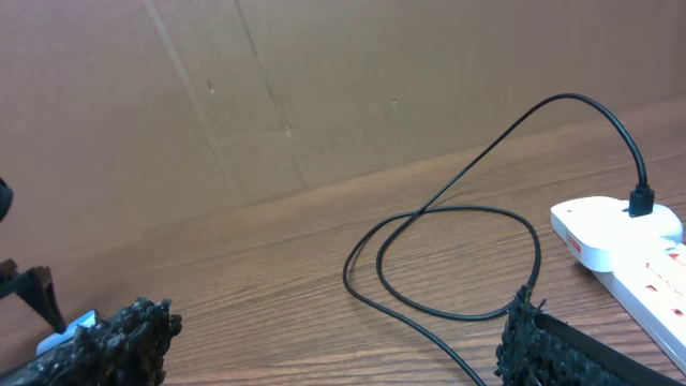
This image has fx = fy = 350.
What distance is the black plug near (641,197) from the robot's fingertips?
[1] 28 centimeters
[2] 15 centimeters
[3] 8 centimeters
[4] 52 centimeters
1
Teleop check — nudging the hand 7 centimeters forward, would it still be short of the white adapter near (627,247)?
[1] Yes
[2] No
1
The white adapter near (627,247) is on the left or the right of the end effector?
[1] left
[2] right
2
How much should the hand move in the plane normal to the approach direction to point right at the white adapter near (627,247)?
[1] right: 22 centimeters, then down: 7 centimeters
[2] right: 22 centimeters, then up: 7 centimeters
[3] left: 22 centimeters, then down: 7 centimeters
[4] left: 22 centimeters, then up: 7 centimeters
1
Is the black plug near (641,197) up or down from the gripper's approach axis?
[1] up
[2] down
2
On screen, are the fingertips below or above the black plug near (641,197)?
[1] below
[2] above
1
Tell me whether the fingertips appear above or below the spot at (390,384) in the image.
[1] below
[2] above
2
